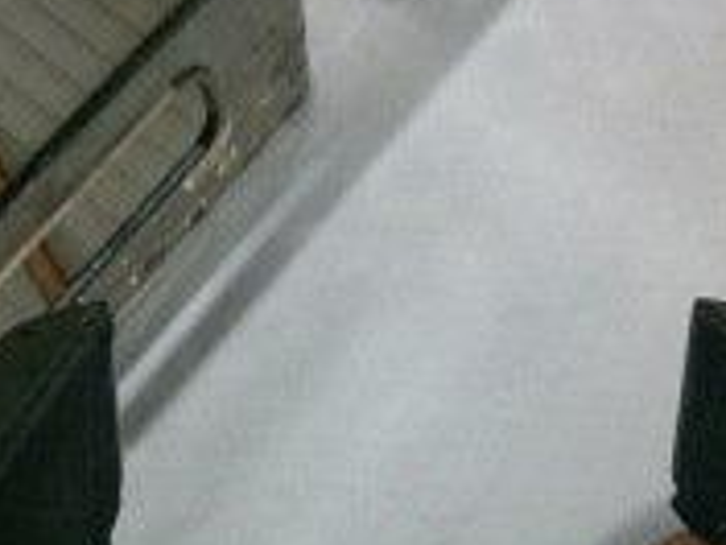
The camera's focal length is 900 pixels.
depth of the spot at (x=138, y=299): 20.8cm
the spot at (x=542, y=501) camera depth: 19.7cm
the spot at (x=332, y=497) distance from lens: 19.6cm
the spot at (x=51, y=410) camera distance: 8.2cm
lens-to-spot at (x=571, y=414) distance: 20.3cm
